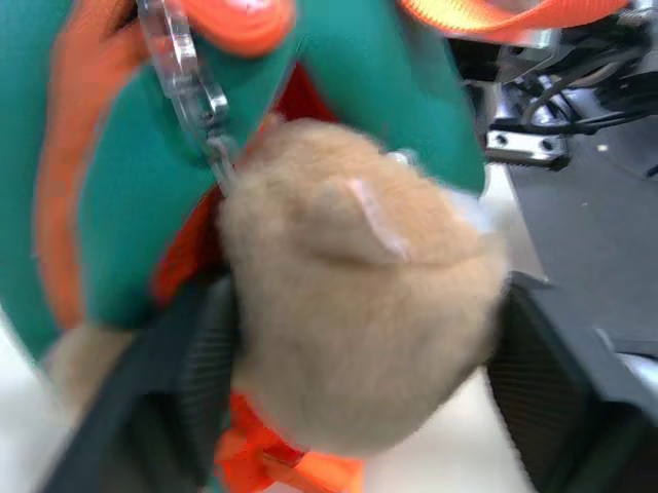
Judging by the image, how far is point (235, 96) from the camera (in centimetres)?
7.3

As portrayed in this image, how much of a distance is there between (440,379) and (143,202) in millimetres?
64

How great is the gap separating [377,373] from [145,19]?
7.3 cm

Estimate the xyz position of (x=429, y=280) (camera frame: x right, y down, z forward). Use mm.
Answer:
(17, 6, 71)

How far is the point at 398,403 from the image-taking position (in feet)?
0.24

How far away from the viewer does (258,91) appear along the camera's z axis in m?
0.07

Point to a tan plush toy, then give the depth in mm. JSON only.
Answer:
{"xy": [351, 329], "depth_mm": 69}

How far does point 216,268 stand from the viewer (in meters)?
0.08

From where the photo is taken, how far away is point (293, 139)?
0.08 meters

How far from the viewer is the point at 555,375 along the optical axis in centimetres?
6.6

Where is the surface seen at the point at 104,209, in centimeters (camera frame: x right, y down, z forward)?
(-4.1, -0.7, 7.4)

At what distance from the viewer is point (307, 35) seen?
0.261 ft

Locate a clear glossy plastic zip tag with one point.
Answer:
[181,66]

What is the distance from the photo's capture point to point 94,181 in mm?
73

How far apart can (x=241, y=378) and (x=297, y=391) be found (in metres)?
0.01

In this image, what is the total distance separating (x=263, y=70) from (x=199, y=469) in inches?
2.80
